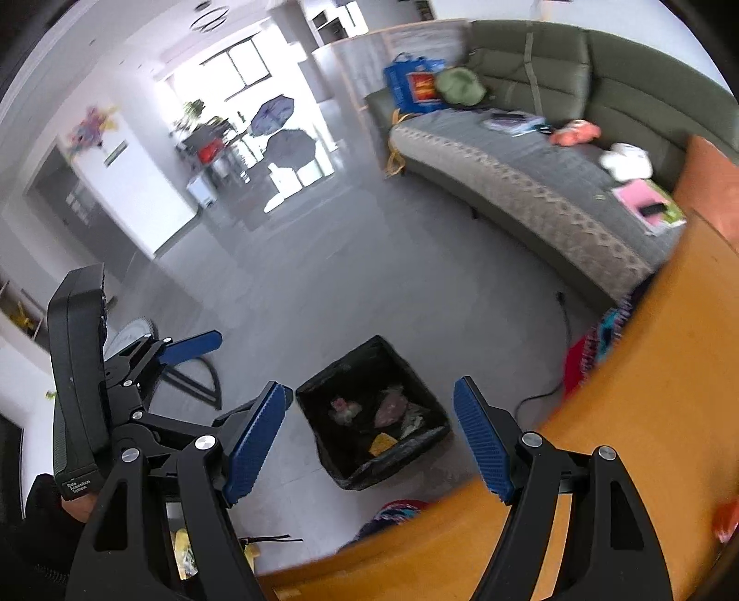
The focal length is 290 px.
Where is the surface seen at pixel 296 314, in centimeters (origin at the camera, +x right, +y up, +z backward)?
(-34.5, -1.0, -129.3)

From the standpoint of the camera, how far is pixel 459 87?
100.8 cm

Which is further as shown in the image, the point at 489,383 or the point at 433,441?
the point at 489,383

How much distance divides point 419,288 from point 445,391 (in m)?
0.450

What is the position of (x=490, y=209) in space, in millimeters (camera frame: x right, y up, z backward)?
(456, 390, -954)

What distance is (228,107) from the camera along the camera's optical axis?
117.67 inches

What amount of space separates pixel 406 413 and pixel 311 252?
1.044 metres

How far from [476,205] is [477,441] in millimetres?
1144

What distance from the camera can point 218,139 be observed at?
2.677m

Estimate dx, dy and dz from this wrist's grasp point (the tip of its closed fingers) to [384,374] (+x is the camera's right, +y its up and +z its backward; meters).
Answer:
(0.044, -0.162, -0.757)

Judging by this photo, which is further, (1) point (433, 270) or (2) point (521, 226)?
(1) point (433, 270)

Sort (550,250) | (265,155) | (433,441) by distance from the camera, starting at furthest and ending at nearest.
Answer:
1. (265,155)
2. (550,250)
3. (433,441)

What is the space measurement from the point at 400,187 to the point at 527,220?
100.8 cm

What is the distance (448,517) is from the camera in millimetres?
165

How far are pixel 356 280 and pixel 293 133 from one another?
10.811ft

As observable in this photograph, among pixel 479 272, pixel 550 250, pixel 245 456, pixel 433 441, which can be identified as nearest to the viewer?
pixel 245 456

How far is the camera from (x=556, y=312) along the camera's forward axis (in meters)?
0.880

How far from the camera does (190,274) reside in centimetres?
196.0

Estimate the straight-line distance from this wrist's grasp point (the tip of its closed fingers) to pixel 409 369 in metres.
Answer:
0.624

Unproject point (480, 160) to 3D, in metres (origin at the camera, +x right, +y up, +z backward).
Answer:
(0.385, 0.531, -0.837)

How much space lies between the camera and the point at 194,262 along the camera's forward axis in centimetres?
205.6

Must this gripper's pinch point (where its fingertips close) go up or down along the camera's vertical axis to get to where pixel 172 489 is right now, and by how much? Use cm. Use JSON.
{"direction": "down", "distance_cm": 1.9}

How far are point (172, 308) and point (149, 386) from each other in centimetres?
211.2

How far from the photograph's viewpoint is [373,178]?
5.849 feet

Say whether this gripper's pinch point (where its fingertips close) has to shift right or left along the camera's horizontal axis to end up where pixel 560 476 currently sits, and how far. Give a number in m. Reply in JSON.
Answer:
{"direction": "right", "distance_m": 0.050}

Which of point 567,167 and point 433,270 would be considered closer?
point 567,167

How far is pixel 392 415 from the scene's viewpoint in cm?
85.2
